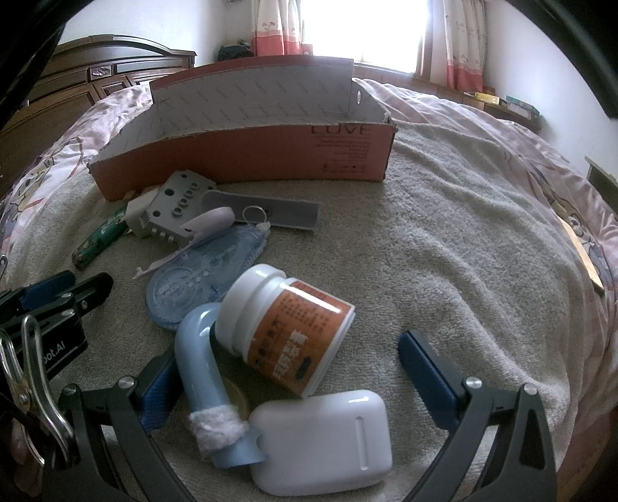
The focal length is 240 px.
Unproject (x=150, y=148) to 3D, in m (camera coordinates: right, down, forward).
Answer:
(-0.115, -0.090, 0.140)

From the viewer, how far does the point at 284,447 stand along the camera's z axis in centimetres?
6.2

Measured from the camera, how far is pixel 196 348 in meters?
0.077

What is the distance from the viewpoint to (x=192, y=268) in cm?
11.4

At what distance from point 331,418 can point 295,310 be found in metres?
0.041

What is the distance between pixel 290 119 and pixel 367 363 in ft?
0.950

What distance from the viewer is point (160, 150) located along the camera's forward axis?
0.143m

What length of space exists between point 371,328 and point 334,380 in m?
0.031

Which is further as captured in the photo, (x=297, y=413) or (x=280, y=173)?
(x=280, y=173)

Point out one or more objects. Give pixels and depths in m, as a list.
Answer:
- orange label (293, 328): 0.071 m
- white case (324, 440): 0.064 m
- open red cardboard box (247, 154): 0.156 m
- towel (463, 231): 0.148 m
- blue curved tube (204, 370): 0.072 m

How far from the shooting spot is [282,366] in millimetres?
69

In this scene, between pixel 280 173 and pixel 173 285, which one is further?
pixel 280 173

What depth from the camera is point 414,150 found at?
22.1 cm

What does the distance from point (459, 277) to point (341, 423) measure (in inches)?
4.37

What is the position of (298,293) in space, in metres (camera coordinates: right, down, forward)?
(0.000, 0.010, 0.079)

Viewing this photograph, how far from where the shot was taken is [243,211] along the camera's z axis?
0.137 meters

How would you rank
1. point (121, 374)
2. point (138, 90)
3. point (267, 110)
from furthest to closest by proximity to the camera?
1. point (138, 90)
2. point (267, 110)
3. point (121, 374)

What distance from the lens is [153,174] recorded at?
161 mm
